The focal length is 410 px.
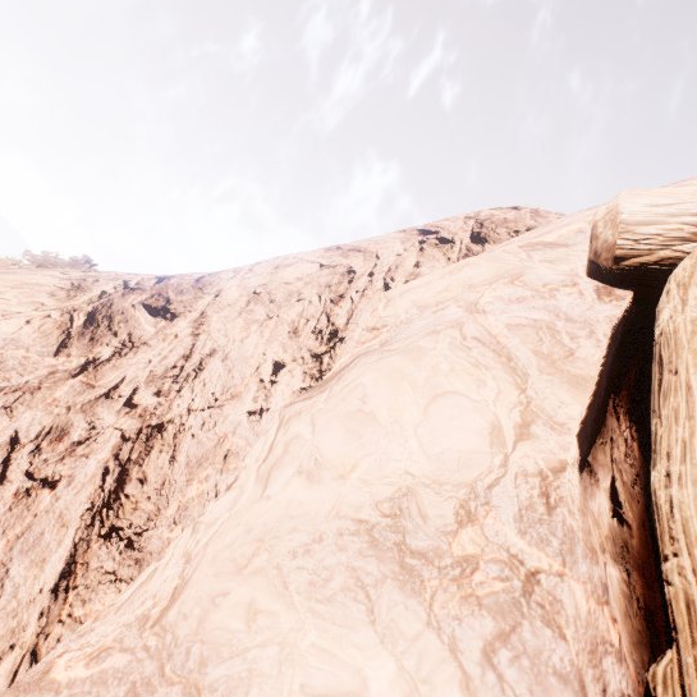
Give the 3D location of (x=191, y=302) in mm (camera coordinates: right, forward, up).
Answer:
(-1195, 3032, 351)

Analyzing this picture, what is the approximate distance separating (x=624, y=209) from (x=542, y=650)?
4.94ft

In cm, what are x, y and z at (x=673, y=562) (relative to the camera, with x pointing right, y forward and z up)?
(60, 80, -40)

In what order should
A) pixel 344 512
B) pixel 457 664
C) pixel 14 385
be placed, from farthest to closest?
pixel 14 385 > pixel 344 512 > pixel 457 664

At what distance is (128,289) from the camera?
9.65 feet

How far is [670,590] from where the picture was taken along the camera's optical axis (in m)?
0.79

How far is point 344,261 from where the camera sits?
363cm

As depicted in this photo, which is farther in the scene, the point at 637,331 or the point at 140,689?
the point at 637,331

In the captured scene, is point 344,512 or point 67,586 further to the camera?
point 67,586

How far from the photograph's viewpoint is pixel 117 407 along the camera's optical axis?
2.10 metres

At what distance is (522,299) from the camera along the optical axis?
1601 millimetres

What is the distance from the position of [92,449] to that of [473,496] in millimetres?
1756

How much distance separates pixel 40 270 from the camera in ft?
10.6

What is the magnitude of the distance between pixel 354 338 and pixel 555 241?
1.29 meters

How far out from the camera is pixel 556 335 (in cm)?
139

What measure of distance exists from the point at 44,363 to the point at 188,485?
1052mm

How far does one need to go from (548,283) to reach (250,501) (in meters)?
1.37

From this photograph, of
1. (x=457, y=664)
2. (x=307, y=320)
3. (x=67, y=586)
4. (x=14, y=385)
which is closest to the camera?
(x=457, y=664)

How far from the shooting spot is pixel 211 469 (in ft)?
6.66

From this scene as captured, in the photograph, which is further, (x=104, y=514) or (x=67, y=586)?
(x=104, y=514)

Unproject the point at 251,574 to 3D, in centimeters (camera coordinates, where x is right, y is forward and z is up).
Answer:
(-19, 79, -43)

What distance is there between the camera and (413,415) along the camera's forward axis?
111 cm

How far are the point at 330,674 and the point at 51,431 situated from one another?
5.97ft
